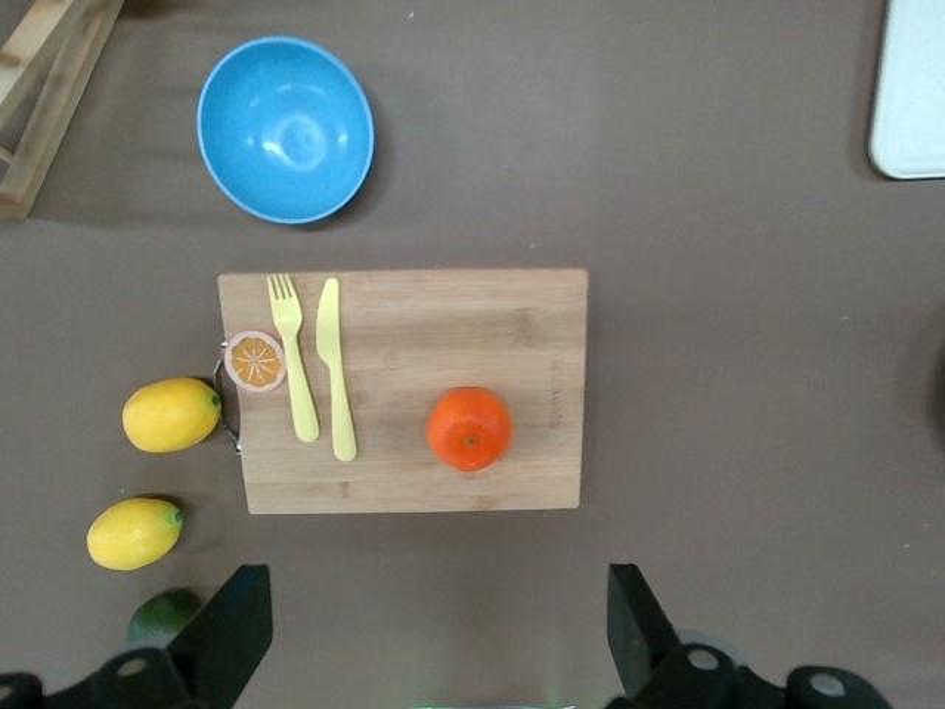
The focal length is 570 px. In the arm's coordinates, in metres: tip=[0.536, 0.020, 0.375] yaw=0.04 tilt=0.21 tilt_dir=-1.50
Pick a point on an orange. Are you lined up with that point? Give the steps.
Orange: pixel (470, 427)
Spot straight below the gripper: (461, 310)
Error right in the image ≈ 0.005 m
Error up in the image ≈ -0.089 m
Image right, in the arm's axes = (cos(yaw), sin(yaw)) = (cos(0.04), sin(0.04)) = (0.999, 0.040)
Image up, in the arm's axes = (-sin(yaw), cos(yaw)) = (-0.040, 0.999)
Move = error right * image right + error up * image up = 0.005 * (0.999, 0.040) + (-0.089) * (-0.040, 0.999) = (0.009, -0.089) m
Goal = tip + move = (0.536, 0.020) + (0.009, -0.089) = (0.545, -0.069) m
Length of the move = sqrt(0.009^2 + (-0.089)^2) = 0.089 m
Lined up (within 0.02 m)? 0.089 >= 0.02, so no
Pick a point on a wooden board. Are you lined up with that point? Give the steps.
Wooden board: pixel (424, 333)
Spot straight below the gripper: (461, 310)
Error right in the image ≈ -0.034 m
Error up in the image ≈ -0.020 m
Image right, in the arm's axes = (cos(yaw), sin(yaw)) = (cos(0.04), sin(0.04)) = (0.999, 0.040)
Image up, in the arm's axes = (-sin(yaw), cos(yaw)) = (-0.040, 0.999)
Move = error right * image right + error up * image up = -0.034 * (0.999, 0.040) + (-0.020) * (-0.040, 0.999) = (-0.033, -0.021) m
Goal = tip + move = (0.536, 0.020) + (-0.033, -0.021) = (0.503, -0.001) m
Length of the move = sqrt((-0.033)^2 + (-0.021)^2) = 0.039 m
Lined up (within 0.02 m)? 0.039 >= 0.02, so no
